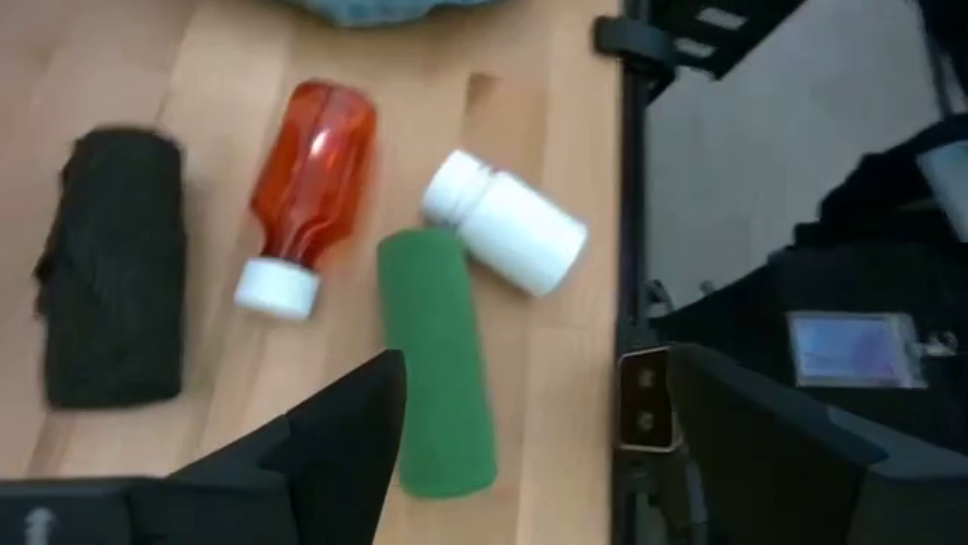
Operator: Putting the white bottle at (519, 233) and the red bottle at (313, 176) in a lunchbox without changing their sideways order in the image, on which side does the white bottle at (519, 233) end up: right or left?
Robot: Right.
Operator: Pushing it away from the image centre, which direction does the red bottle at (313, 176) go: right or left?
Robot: Left.
